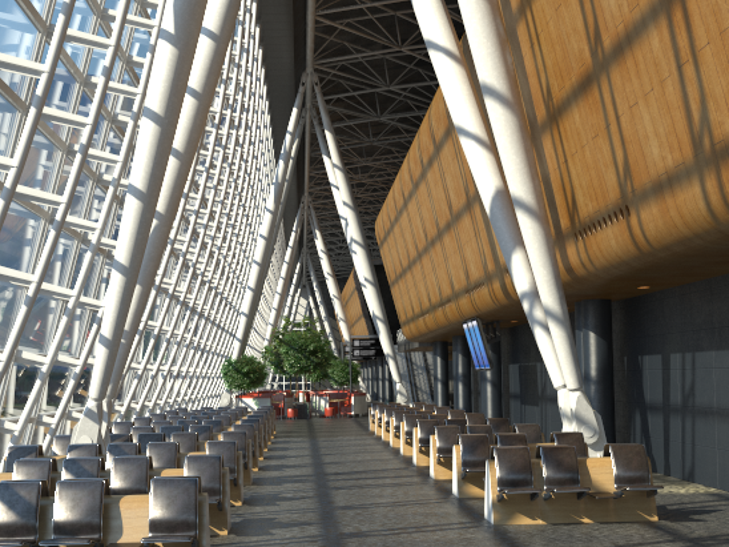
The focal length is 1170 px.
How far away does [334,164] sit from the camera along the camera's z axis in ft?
162

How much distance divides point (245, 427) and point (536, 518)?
31.8 feet

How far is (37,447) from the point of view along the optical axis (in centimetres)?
1598

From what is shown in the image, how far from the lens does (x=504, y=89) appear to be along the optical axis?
17268 mm

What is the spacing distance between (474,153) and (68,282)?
24.8 feet

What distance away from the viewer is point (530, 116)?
1789cm

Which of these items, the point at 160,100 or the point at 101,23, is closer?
the point at 160,100

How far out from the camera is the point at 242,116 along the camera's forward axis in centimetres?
4058

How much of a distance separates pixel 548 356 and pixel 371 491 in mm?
3862

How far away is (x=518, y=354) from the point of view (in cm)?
3202

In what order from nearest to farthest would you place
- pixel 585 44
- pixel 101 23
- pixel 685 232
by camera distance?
pixel 685 232 < pixel 585 44 < pixel 101 23

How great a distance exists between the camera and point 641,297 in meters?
20.4

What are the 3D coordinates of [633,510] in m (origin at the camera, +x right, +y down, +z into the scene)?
(3.09, 2.72, 13.40)

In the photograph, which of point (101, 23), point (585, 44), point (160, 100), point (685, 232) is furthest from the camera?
point (101, 23)

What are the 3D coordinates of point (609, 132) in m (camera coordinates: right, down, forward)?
(2.97, -1.70, 14.30)

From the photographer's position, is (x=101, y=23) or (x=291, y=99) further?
(x=291, y=99)

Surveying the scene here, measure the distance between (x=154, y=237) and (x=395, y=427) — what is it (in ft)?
35.5

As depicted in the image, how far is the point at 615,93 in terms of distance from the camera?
13736 mm

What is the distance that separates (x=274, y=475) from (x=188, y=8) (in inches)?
327

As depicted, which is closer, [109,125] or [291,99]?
[109,125]

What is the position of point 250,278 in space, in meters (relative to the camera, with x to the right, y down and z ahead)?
(-4.84, 0.24, 49.83)

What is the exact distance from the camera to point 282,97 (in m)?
51.9

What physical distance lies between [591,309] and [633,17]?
955 centimetres
